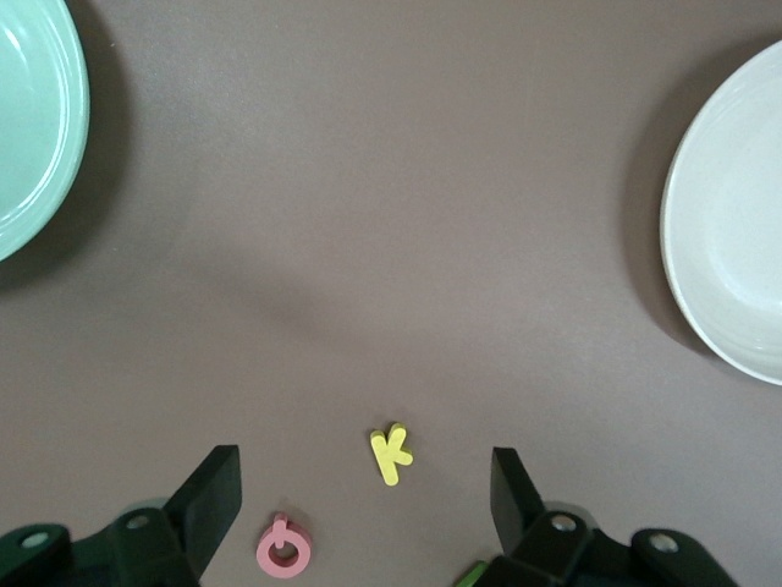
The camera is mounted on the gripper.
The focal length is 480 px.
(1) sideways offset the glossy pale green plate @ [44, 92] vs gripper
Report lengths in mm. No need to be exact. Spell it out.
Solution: Left: one hundred seventy-three millimetres
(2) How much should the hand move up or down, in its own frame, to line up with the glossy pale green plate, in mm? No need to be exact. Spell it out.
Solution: Up: one hundred sixty-two millimetres
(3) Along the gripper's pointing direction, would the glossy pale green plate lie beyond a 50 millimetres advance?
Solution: Yes
